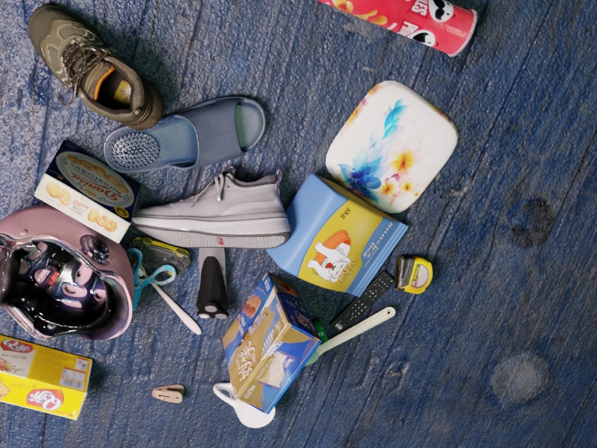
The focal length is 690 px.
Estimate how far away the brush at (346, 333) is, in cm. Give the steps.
Edge pixels: (307, 362), (395, 310)
Actual size across the view ≈ 18.8 cm
Apparent size = sqrt((395 - 307)^2 + (362 - 310)^2) = 102 px
Distance from the camera = focal length * actual size / apparent size = 690 * 18.8 / 102 = 127.2 cm
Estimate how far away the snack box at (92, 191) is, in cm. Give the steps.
Edge pixels: (47, 168), (132, 215)
Actual size across the view ≈ 14.9 cm
Apparent size = sqrt((132 - 47)^2 + (215 - 168)^2) = 97 px
Distance from the camera = focal length * actual size / apparent size = 690 * 14.9 / 97 = 106.0 cm
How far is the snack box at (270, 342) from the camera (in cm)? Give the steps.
Edge pixels: (298, 297), (234, 397)
Actual size across the view ≈ 19.8 cm
Apparent size = sqrt((298 - 234)^2 + (397 - 297)^2) = 119 px
Distance from the camera = focal length * actual size / apparent size = 690 * 19.8 / 119 = 114.8 cm
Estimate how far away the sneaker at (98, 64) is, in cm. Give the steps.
Edge pixels: (33, 11), (152, 126)
Actual size across the view ≈ 23.5 cm
Apparent size = sqrt((152 - 33)^2 + (126 - 11)^2) = 165 px
Distance from the camera = focal length * actual size / apparent size = 690 * 23.5 / 165 = 98.3 cm
